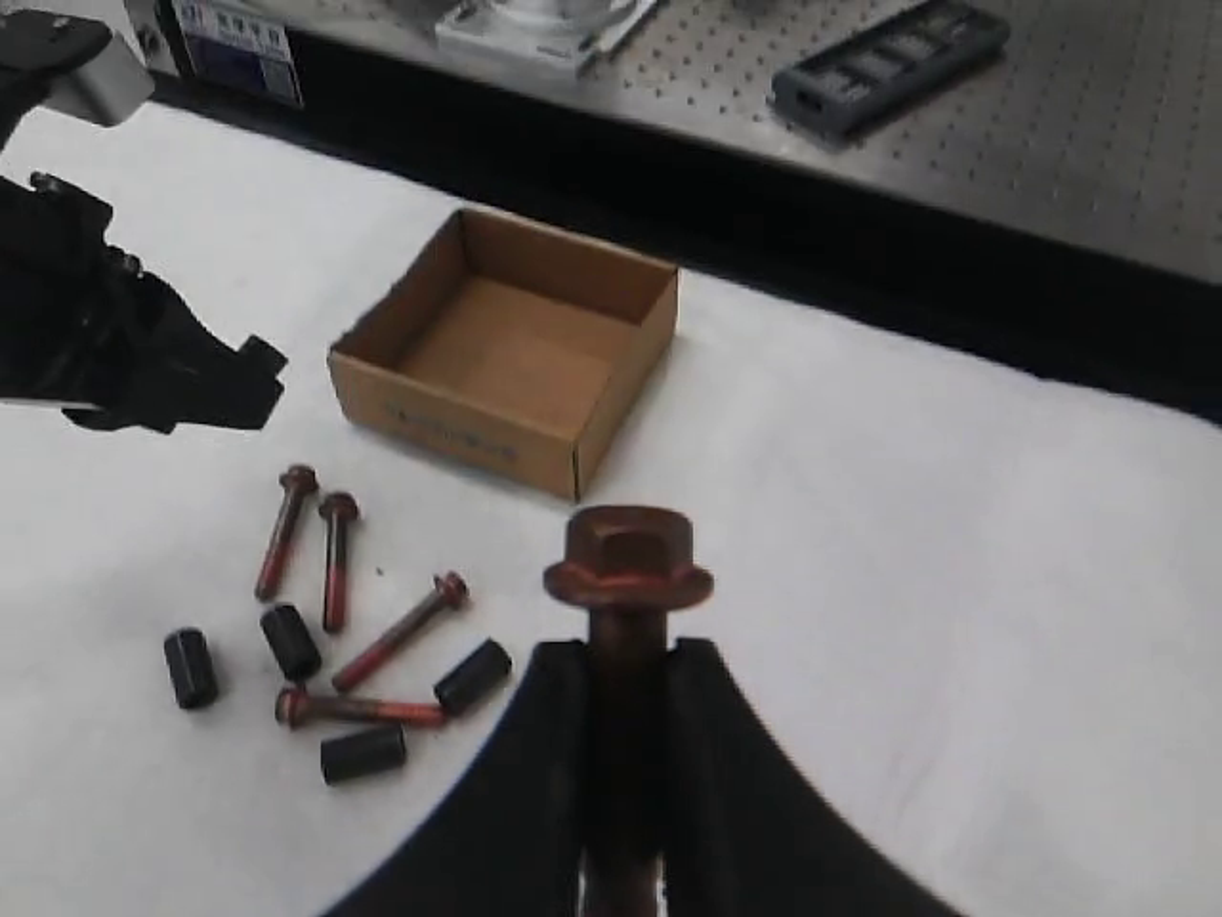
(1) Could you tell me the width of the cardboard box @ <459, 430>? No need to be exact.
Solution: Probably around 16 centimeters.
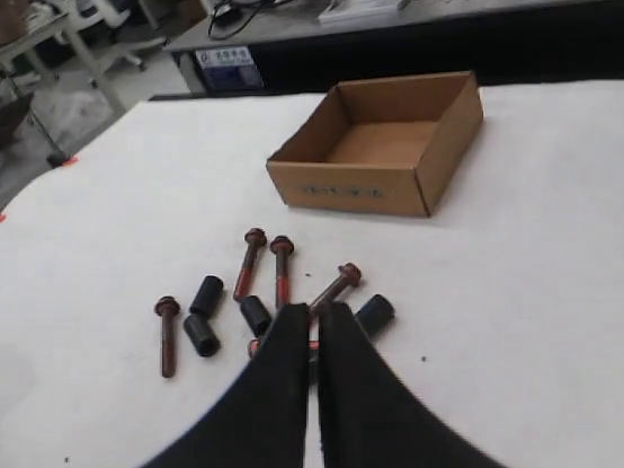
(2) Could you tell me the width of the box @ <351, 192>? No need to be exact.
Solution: Probably around 18 centimeters.
